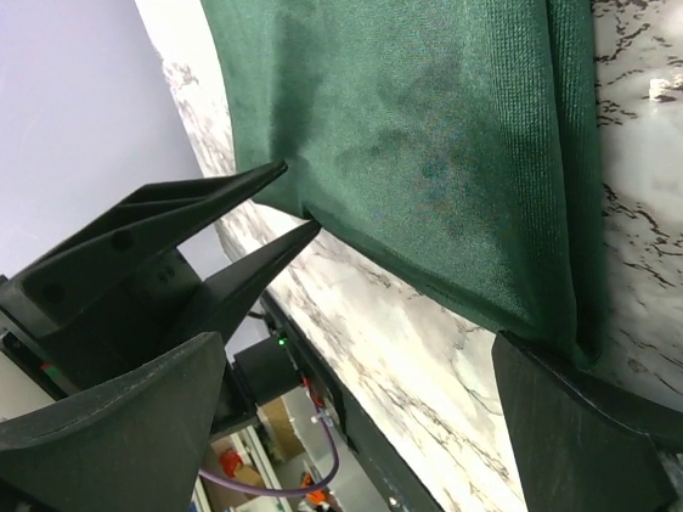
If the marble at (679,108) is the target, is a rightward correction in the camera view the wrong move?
No

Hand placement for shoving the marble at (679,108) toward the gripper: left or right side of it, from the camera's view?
Right

